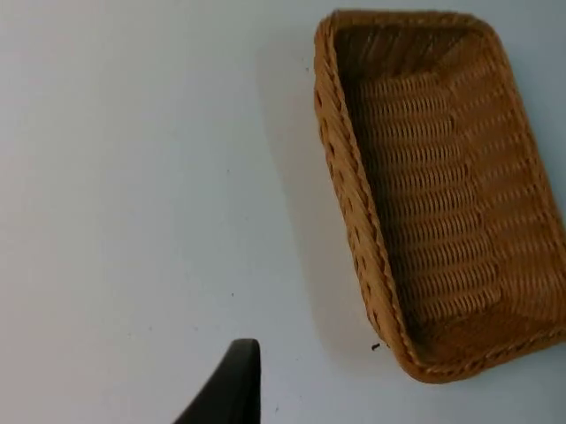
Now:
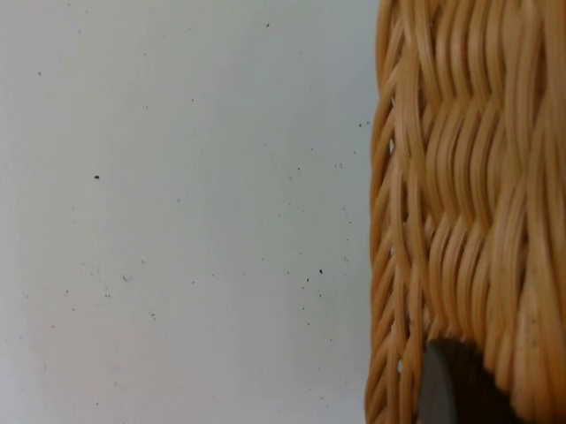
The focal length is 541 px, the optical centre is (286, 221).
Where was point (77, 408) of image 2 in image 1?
[247, 282]
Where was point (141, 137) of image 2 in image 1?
[258, 147]
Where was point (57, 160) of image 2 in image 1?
[223, 160]
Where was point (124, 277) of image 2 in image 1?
[260, 215]
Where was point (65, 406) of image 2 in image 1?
[241, 281]
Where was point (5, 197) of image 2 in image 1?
[203, 177]
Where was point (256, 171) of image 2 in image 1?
[317, 160]
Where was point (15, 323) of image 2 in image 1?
[213, 236]
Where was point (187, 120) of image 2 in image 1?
[278, 138]
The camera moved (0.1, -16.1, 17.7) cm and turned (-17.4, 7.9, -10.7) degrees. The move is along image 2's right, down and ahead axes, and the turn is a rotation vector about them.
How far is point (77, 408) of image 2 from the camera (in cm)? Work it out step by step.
In image 1: (247, 282)
Lens distortion: small
Without the rotation = (247, 282) rotated by (17.4, -7.9, 10.7) degrees = (174, 100)
Parallax in y = 100 - 408 = -308 px
Pixels from centre = 100 - 221 = -121 px
Depth = (focal length · move down - pixels from centre · move ahead) / parallax = (541 · (-16.1) - (-121) · 17.7) / (-308) = (-8710.1 - (-2141.7)) / (-308) = -6568.4 / (-308) = 21.3 cm
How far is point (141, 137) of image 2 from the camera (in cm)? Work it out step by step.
In image 1: (258, 147)
Lens distortion: small
Without the rotation = (258, 147) rotated by (17.4, -7.9, 10.7) degrees = (208, -48)
Parallax in y = -48 - 137 = -185 px
Pixels from centre = -48 - 221 = -269 px
Depth = (focal length · move down - pixels from centre · move ahead) / parallax = (541 · (-16.1) - (-269) · 17.7) / (-185) = (-8710.1 - (-4761.3)) / (-185) = -3948.8 / (-185) = 21.3 cm
